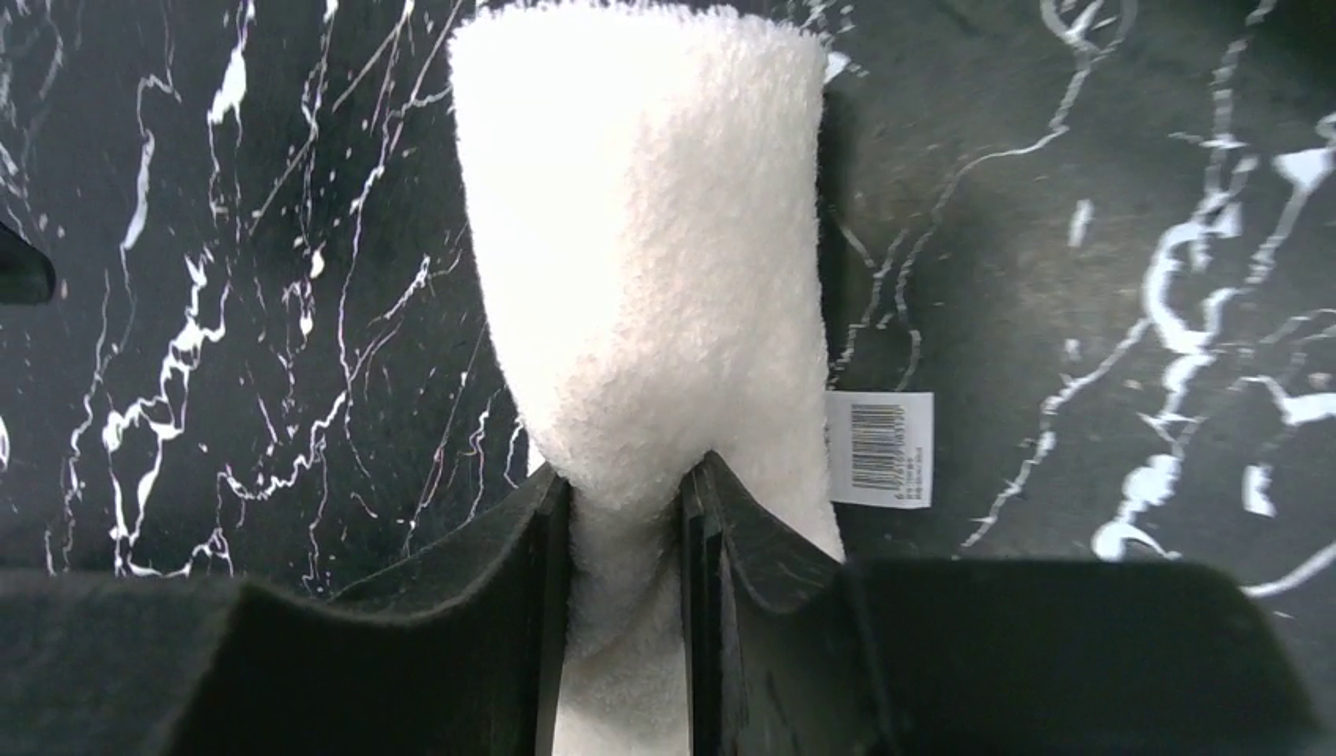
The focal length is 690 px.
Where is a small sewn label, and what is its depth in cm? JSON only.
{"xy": [878, 424], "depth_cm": 17.4}
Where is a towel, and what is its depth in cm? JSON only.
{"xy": [637, 109], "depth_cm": 10.1}
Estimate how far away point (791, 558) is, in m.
0.085
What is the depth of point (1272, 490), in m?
0.146
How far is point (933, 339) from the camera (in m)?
0.165
